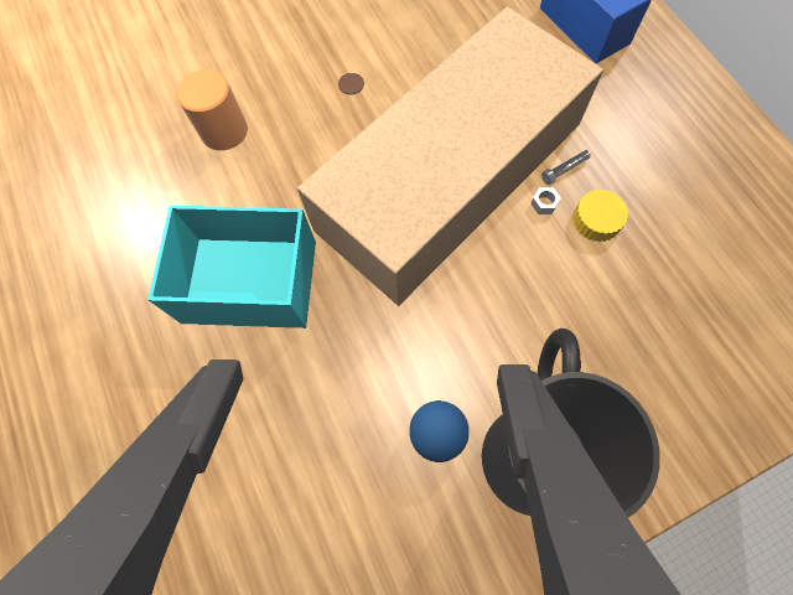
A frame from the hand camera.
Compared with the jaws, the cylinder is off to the left.
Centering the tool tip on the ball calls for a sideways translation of 0.027 m right.
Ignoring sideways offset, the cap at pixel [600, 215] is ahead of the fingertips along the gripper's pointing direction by 0.279 m.
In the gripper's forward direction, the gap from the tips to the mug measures 0.130 m.
